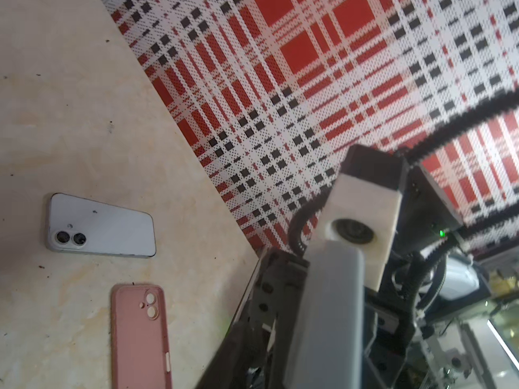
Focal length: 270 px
What's the distance between the gripper's fingertips and the phone case near (x=139, y=319) in centimeters? Leave out the unit.
35.7

